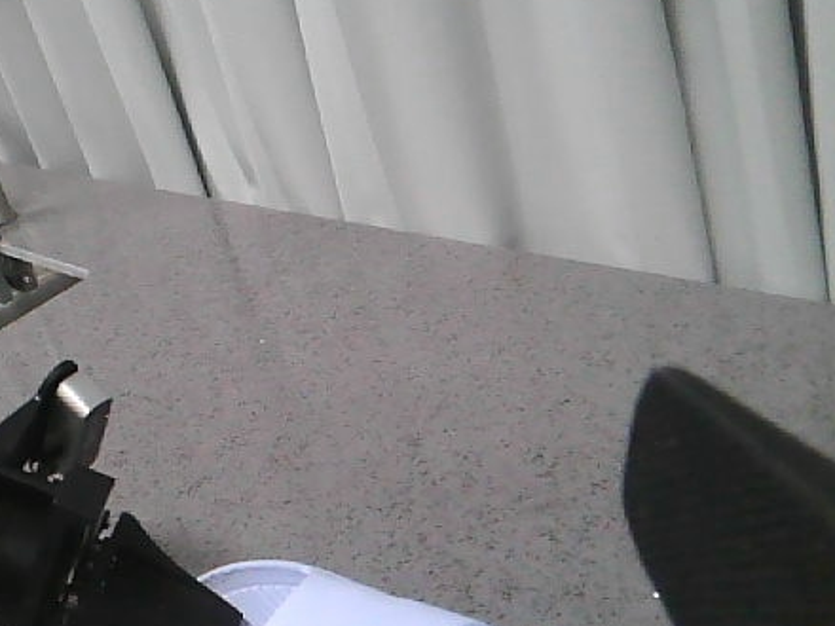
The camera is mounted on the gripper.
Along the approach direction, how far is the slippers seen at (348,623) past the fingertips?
19.6 cm
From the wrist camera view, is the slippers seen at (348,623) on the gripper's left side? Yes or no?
No
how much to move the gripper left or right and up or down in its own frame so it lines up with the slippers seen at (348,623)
Right by 2.3 cm; down by 22.6 cm
